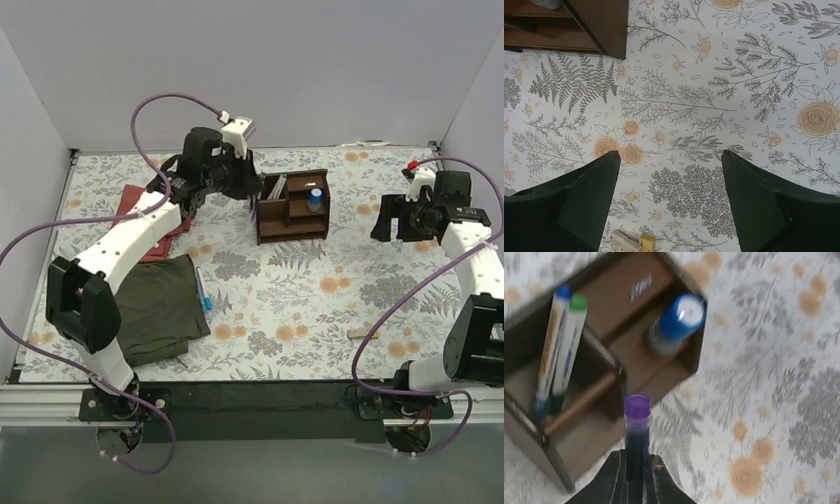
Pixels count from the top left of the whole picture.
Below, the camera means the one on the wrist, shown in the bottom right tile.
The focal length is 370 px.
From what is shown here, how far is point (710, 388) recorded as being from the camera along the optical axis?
1.493ft

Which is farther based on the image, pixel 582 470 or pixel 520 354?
pixel 582 470

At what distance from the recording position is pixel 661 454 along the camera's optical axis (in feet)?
1.324

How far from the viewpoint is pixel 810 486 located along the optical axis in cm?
46.7

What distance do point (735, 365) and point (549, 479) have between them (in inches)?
10.53

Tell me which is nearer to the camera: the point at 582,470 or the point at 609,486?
the point at 609,486

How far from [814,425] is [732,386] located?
0.423 feet

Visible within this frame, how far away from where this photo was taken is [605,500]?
9.1 cm

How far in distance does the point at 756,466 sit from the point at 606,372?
25.3 centimetres

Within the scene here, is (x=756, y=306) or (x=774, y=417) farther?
(x=756, y=306)

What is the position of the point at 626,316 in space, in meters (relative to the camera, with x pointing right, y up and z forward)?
(-0.036, 0.048, 0.294)

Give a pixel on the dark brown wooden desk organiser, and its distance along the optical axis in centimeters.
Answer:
(516, 414), 23.4 centimeters

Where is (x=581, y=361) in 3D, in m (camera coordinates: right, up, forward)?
(-0.072, 0.013, 0.289)

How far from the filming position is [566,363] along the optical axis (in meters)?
0.275

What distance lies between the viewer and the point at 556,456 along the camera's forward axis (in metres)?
0.258

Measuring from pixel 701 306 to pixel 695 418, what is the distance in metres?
0.172

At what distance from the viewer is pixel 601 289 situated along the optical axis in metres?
0.291

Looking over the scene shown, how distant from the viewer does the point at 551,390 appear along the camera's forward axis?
0.292m
